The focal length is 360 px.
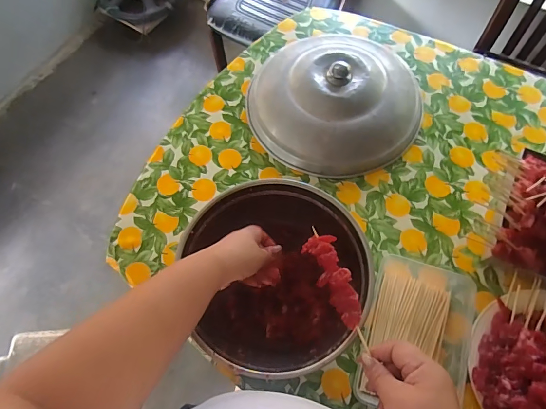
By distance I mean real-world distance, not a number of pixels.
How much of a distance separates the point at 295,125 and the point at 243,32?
742 mm

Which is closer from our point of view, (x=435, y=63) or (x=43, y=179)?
(x=435, y=63)

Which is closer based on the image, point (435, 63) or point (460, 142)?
point (460, 142)

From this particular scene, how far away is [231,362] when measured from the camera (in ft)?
1.524

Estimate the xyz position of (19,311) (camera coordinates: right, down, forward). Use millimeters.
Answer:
(-935, 394, 1325)

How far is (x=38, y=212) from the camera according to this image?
1453mm

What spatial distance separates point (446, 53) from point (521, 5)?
0.506 metres

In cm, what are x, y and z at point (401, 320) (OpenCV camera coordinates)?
(21.1, 19.2, 60.3)

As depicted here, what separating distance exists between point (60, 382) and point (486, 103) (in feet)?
2.891

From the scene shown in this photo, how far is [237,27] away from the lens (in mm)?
1295

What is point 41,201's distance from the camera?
4.838 feet

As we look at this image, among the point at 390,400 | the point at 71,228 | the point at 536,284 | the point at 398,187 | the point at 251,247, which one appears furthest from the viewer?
the point at 71,228

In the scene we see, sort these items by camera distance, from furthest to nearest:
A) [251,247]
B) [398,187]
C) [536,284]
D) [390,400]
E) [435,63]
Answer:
[435,63], [398,187], [536,284], [251,247], [390,400]

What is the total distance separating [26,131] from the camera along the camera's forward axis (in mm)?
1593

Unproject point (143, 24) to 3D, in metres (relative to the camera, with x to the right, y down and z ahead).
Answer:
(-0.619, -0.860, 1.737)

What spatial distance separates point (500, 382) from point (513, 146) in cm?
45.7

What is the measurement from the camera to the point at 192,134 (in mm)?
766

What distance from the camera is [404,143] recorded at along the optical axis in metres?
0.726

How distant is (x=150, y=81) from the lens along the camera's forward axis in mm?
1732

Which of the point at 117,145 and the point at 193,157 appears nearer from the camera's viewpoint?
the point at 193,157

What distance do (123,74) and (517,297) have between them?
1.773 m

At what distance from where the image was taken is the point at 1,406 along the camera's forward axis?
0.290 m
